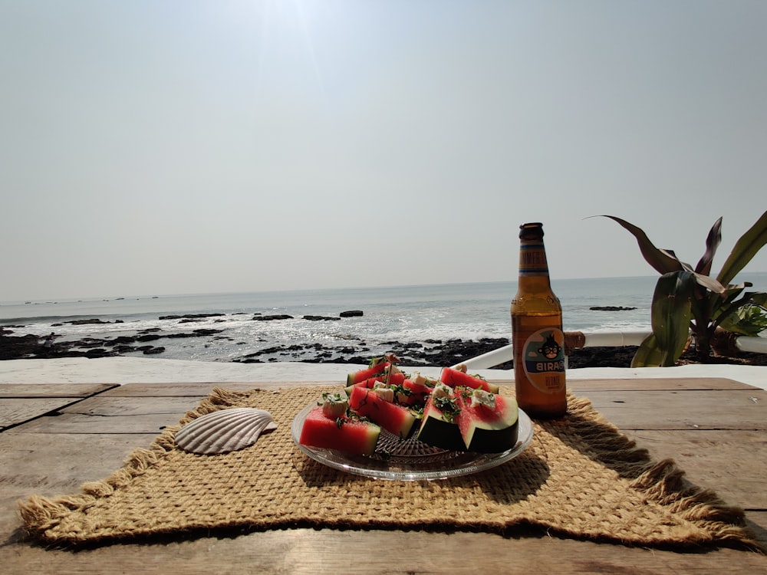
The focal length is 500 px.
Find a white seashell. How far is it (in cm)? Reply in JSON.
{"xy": [224, 430], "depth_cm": 51.7}
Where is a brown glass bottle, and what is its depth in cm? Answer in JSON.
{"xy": [537, 332], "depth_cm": 51.7}
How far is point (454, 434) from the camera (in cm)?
41.7
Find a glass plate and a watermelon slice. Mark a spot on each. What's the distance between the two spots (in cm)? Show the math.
Glass plate: pixel (410, 456), depth ≈ 43.2 cm
Watermelon slice: pixel (338, 433), depth ≈ 44.0 cm
Difference in the image plane ≈ 6.6 cm
Depth difference = 44.0 − 43.2 = 0.8 cm
Total distance = √(difference in the image plane² + depth difference²) = √(6.6² + 0.8²) = 6.6 cm
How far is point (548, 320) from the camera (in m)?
0.532
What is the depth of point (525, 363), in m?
0.530
